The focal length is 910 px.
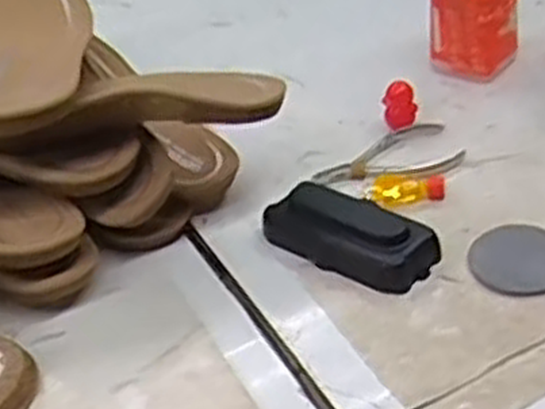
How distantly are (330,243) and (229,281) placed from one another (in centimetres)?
6.5

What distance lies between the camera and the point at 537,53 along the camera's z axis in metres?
0.697

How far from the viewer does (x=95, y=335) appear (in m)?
0.524

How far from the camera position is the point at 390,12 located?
78.9cm

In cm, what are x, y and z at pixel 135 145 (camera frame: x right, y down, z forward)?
(-8.1, -3.5, 55.7)

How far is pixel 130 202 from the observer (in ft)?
1.797

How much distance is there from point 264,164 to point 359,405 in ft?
0.774

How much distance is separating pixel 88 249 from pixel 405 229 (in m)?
0.186

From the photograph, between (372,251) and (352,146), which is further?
(352,146)

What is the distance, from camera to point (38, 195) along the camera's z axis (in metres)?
0.549

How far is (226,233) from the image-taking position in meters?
0.580

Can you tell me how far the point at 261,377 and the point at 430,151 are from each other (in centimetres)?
22.2

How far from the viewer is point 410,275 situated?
1.687 feet

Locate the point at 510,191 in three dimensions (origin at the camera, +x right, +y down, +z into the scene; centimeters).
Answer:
(15.4, -0.9, 57.4)

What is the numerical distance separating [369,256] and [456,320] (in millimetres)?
64

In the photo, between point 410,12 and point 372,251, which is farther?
point 410,12

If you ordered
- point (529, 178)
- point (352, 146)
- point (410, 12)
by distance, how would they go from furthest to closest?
point (410, 12), point (352, 146), point (529, 178)

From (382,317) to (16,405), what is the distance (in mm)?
195

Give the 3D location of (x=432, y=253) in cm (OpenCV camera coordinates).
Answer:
(9.3, 2.9, 52.2)

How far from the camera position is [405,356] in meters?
0.471

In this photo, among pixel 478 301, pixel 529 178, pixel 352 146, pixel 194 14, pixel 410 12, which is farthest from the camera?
pixel 194 14

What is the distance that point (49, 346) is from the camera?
1.716ft
